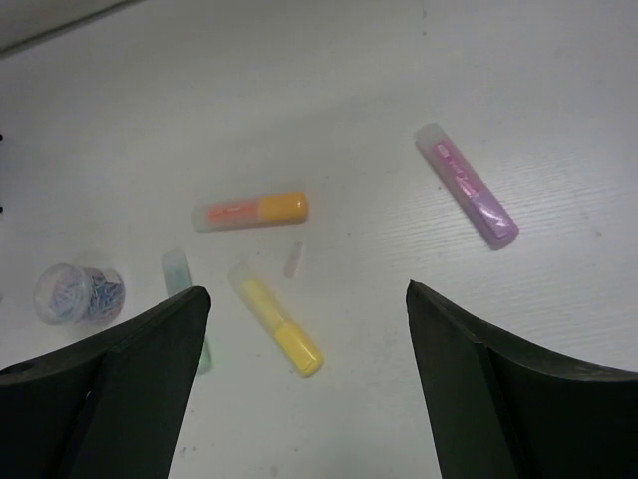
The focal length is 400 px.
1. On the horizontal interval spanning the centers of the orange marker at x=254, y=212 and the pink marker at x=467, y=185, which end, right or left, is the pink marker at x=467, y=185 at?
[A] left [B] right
B
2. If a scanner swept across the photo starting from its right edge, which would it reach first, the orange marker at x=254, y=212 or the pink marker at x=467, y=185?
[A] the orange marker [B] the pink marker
B
